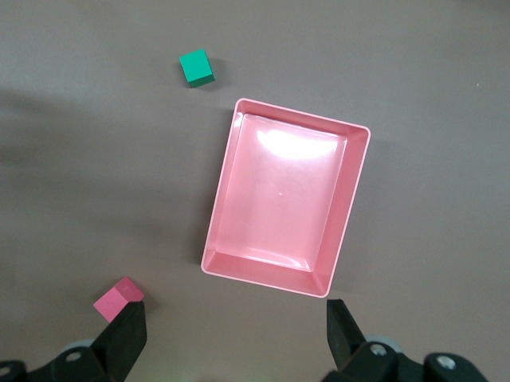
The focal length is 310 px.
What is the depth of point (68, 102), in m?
0.623
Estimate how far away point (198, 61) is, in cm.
56.7
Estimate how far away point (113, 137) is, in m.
0.632
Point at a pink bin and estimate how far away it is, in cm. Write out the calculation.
Pixel: (353, 187)
Opposite edges: (263, 285), (304, 113)
Size in pixels = √((304 - 263)² + (285 - 113)²) = 177 px
Physical size ≈ 32.7 cm
Distance from the camera = focal length · physical size / size in pixels = 310 · 32.7 / 177 = 57.3 cm
